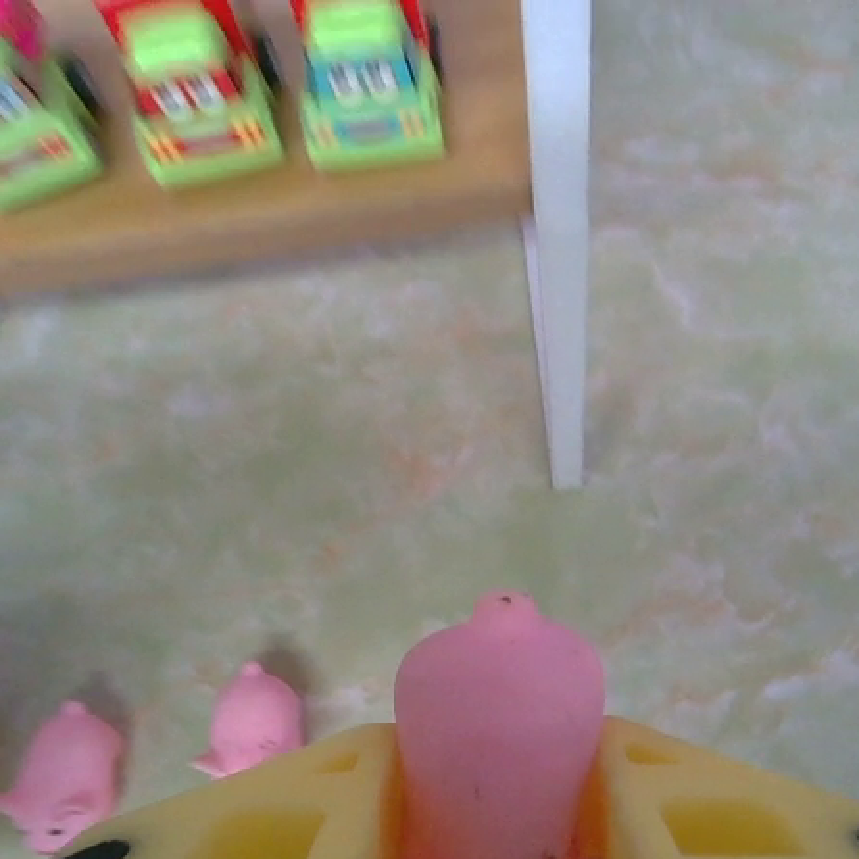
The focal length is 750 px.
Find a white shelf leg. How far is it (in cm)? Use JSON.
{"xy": [573, 56], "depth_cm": 13.2}
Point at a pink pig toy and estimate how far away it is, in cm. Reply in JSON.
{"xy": [64, 792], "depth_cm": 24.9}
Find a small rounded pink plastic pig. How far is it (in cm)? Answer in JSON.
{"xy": [500, 692], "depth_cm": 7.8}
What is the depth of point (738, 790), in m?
0.069
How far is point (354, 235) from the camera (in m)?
0.173
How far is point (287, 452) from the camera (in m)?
0.327
